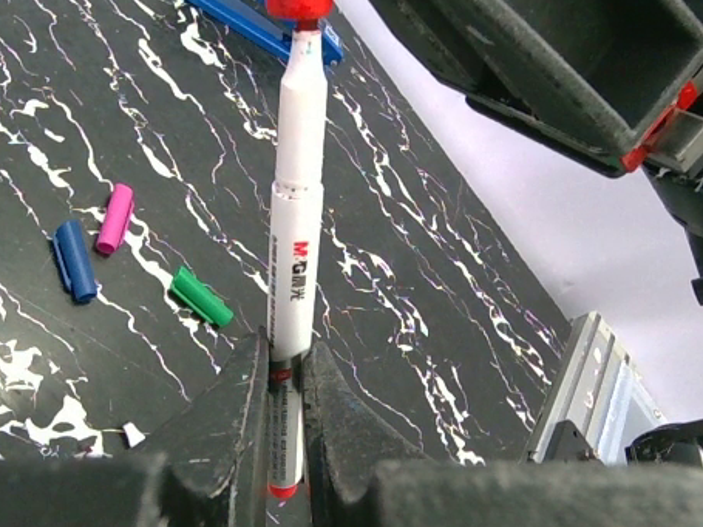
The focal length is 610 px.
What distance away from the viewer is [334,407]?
0.334 feet

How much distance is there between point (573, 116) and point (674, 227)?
588 mm

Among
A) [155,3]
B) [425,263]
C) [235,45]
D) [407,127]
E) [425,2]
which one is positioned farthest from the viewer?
[407,127]

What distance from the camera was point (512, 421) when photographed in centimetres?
51.3

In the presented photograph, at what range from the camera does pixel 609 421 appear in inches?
24.63

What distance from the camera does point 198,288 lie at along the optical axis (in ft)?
1.11

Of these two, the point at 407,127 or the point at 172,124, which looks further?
the point at 407,127

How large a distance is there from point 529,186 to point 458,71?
56.6 cm

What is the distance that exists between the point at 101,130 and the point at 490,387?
0.36 meters

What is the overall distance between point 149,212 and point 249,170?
97mm

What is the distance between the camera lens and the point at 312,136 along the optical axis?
107 mm

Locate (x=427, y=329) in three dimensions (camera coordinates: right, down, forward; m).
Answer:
(0.059, 0.053, 0.489)

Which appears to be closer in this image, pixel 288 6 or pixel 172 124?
pixel 288 6

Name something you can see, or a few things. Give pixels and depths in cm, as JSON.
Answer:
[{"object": "white pen", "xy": [294, 237], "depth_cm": 11.7}]

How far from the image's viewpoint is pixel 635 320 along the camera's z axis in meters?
0.69

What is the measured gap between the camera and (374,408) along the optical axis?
0.41 metres

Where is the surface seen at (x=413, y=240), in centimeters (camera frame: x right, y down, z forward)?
(5.3, -2.0, 53.7)

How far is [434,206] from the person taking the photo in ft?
1.93
